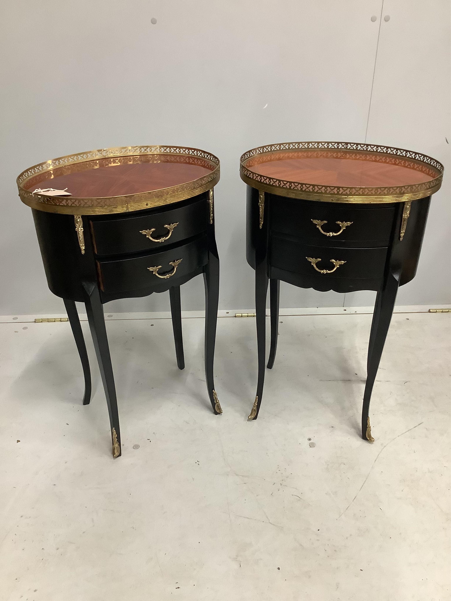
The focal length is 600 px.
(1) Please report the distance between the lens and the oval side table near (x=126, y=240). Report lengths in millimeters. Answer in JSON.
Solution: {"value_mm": 1341}
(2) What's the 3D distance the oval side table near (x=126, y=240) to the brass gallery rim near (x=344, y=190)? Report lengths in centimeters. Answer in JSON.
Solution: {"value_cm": 49.2}
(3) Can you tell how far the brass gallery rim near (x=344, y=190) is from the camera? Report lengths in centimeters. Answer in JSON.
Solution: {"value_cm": 131.1}
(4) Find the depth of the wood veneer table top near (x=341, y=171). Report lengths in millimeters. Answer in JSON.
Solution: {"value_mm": 1509}
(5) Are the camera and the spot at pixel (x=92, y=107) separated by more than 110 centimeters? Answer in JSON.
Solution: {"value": true}
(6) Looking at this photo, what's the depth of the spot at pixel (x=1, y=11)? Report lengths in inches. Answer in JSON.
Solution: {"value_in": 69.8}
